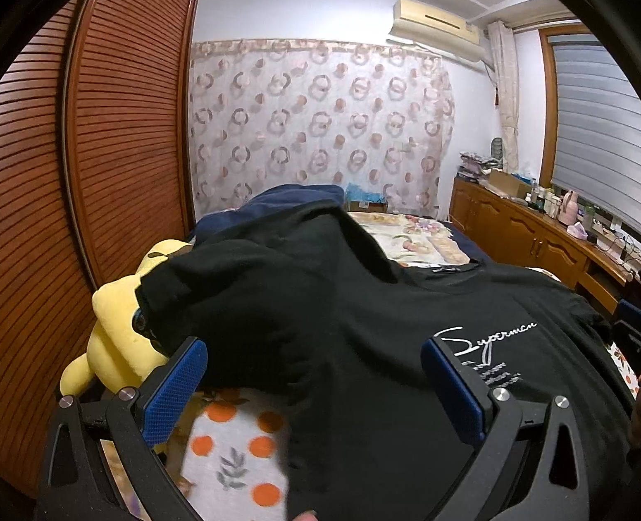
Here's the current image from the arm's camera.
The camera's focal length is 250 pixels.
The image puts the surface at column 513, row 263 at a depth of 1.45 metres.
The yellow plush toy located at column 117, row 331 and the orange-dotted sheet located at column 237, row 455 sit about 0.29 metres from each other.
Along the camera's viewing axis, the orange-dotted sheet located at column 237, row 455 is 0.15 metres out.
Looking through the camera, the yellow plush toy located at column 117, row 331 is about 0.29 metres away.
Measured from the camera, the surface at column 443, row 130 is 1.89 metres away.
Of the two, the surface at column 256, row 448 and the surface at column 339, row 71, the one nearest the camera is the surface at column 256, row 448.
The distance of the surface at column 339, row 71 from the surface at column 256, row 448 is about 2.27 metres.
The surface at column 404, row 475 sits 0.13 metres from the camera.
